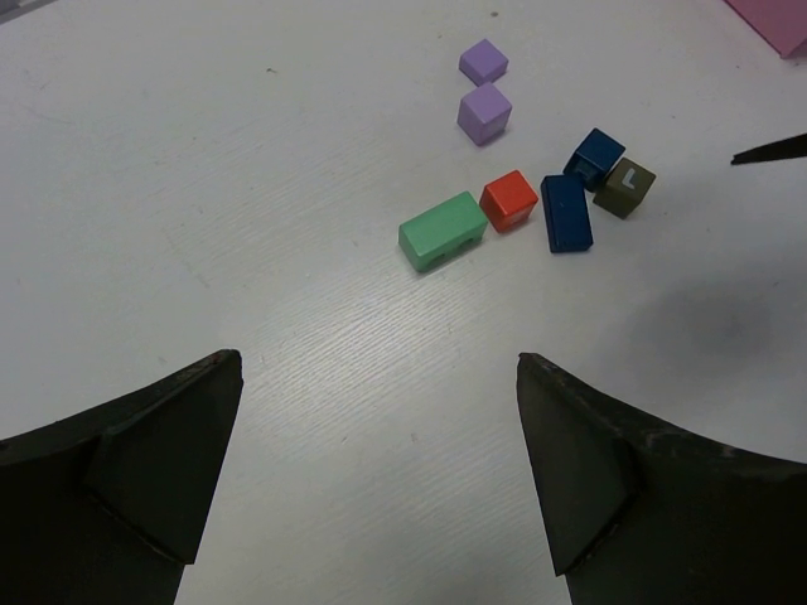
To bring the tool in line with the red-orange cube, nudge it right.
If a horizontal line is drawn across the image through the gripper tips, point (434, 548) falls below it.
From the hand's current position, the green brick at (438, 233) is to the right.
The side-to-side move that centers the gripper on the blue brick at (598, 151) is 15.9 centimetres to the right.
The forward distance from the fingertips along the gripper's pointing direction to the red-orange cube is 20.9 centimetres.
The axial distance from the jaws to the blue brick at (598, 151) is 24.7 centimetres.
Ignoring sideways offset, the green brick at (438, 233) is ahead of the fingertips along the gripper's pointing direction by 18.4 centimetres.
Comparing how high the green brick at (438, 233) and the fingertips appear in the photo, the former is higher.
